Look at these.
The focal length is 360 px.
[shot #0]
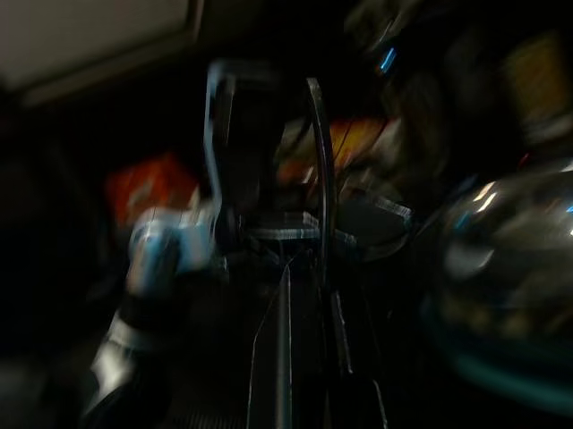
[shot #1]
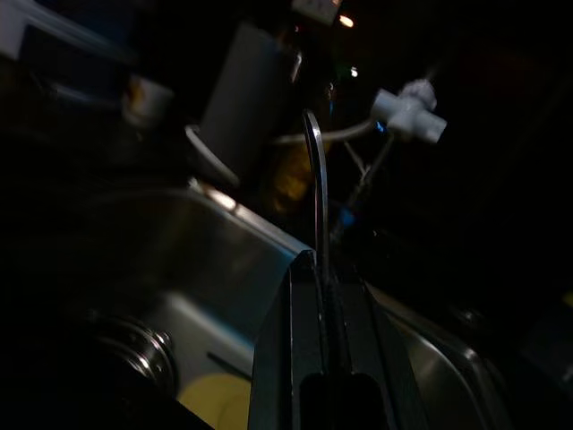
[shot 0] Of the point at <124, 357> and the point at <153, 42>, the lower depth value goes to the point at <124, 357>.
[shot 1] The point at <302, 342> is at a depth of 7.1 cm.
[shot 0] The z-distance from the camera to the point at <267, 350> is 7.1 cm.
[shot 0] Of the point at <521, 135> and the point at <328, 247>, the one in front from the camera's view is the point at <328, 247>.
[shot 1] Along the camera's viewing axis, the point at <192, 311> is 57.4 cm out.
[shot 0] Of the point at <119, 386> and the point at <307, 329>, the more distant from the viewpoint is the point at <119, 386>.
